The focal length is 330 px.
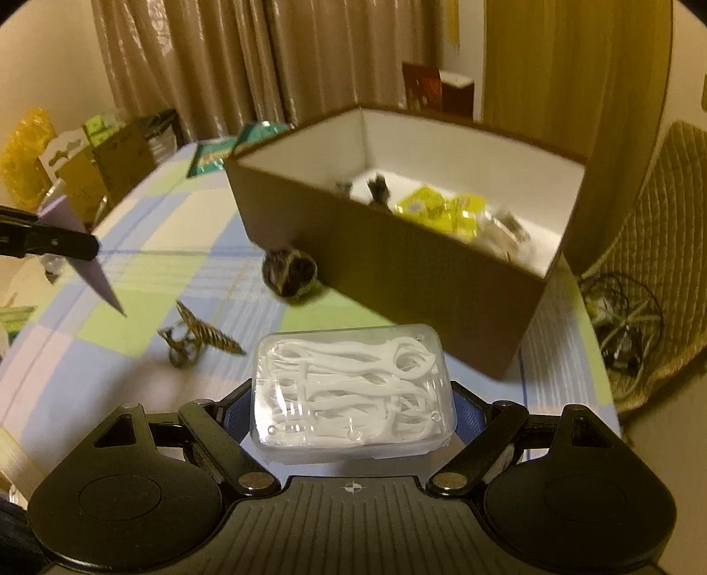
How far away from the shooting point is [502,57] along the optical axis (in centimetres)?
42.8

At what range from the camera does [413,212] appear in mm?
381

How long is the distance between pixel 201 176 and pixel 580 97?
76.9 cm

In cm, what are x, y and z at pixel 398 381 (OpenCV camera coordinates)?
(1.7, 2.6, 11.3)

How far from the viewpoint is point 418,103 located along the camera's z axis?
1.499 feet

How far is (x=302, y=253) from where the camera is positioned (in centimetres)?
30.4

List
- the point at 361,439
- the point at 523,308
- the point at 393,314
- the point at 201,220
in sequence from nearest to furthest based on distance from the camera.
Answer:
the point at 361,439, the point at 523,308, the point at 393,314, the point at 201,220

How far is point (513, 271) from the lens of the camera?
0.546 feet

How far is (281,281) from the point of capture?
298mm

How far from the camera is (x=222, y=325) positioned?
12.16 inches

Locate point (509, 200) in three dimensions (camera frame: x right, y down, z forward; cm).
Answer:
(20.5, -13.7, 37.1)

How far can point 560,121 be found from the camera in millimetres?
483

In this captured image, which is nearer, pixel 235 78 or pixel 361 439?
pixel 361 439

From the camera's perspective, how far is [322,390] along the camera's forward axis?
111 millimetres

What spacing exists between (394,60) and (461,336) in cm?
123.6

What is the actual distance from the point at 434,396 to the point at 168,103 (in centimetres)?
173.2

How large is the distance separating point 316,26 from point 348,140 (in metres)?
0.987

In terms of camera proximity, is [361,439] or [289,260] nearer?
[361,439]

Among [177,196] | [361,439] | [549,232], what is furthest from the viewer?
[177,196]

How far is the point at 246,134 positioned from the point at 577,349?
650mm

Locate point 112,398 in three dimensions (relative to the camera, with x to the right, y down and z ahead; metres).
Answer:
(-0.238, 0.092, 0.254)

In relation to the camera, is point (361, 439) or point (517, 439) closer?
point (517, 439)

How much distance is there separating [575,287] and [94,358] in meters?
0.546
